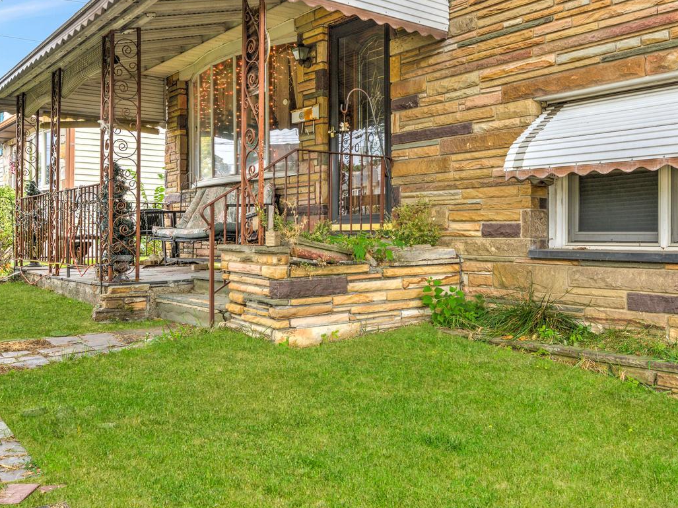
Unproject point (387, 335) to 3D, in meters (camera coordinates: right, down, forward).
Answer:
(0.41, 0.67, 5.21)

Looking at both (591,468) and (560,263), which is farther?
(560,263)

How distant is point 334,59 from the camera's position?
736cm

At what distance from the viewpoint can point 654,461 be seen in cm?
305

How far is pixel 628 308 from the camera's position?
4.60 metres

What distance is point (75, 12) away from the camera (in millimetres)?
6547

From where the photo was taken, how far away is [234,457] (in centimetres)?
311

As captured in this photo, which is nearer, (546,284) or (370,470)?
(370,470)

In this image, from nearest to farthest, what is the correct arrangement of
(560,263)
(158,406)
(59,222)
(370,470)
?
(370,470) → (158,406) → (560,263) → (59,222)

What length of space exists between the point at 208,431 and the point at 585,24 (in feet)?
13.3

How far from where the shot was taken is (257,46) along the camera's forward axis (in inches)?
237

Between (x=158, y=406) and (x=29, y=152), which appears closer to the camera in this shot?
(x=158, y=406)

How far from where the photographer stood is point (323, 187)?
295 inches

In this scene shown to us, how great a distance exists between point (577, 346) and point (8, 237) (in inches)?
462

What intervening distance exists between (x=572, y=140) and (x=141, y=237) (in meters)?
5.82

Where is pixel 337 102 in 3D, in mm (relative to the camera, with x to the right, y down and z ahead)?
(-15, -1758, 7333)

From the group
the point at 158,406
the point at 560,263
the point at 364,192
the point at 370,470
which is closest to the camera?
the point at 370,470

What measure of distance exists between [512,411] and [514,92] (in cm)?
287

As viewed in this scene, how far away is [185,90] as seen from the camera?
415 inches

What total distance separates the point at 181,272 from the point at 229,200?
151 centimetres

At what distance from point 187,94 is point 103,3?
15.8ft

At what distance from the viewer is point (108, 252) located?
22.5 feet

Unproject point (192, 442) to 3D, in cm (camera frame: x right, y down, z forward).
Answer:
(-75, 97, 329)
